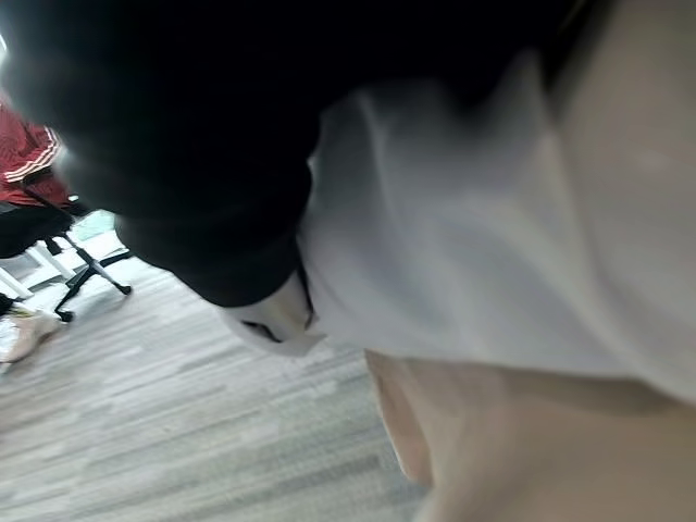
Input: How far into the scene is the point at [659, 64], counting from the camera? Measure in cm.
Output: The point at [659, 64] sits about 7.1 centimetres away.
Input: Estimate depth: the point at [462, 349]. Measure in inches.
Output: 3.0 inches or so.
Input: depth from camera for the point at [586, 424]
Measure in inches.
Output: About 2.8 inches from the camera.
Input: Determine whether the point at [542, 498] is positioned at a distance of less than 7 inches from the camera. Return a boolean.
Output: true
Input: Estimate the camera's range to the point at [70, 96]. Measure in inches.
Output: That's 2.7 inches.
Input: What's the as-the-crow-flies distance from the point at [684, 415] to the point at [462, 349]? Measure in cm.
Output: I'd say 4.3 centimetres.
